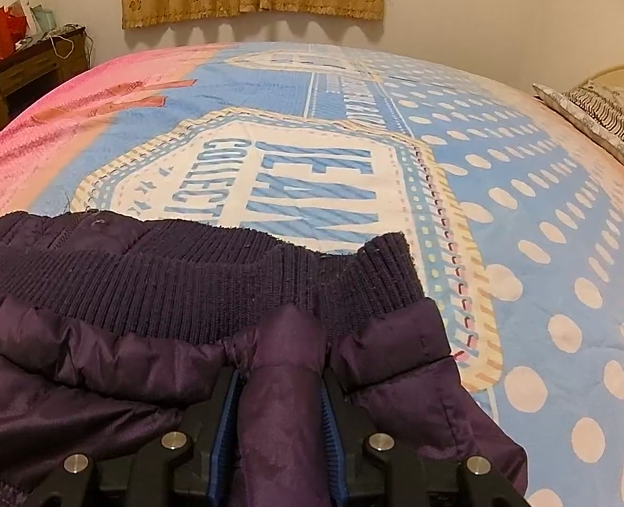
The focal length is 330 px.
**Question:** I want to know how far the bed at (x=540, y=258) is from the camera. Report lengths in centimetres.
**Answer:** That's 20.9 centimetres.

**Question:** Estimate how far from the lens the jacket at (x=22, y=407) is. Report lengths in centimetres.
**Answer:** It's roughly 8.1 centimetres from the lens.

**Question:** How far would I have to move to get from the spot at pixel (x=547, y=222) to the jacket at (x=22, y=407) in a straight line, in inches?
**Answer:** Around 15.2 inches, point to point.

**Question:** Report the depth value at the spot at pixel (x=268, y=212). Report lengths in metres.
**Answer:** Close to 0.210 metres.

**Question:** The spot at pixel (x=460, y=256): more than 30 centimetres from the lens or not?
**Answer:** Nope.

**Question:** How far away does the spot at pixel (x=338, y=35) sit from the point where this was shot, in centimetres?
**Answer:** It's about 153.7 centimetres away.

